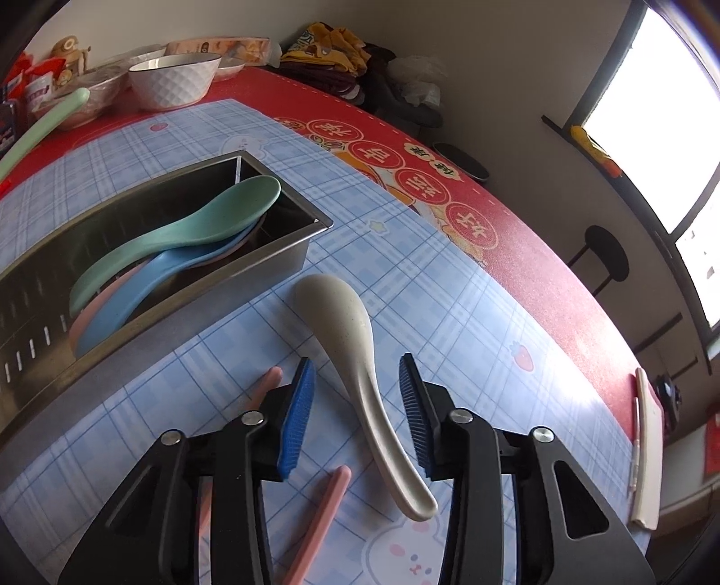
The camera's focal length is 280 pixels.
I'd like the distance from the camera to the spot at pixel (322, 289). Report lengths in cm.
About 14.5 centimeters.
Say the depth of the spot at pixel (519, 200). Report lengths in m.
About 0.907 meters.
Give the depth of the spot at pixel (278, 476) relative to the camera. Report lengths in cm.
About 6.2 centimeters.
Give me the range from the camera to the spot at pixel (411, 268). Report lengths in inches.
About 8.1 inches.
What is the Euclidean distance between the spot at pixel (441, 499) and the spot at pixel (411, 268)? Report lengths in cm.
About 15.9 centimeters.
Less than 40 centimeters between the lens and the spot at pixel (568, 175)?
No.
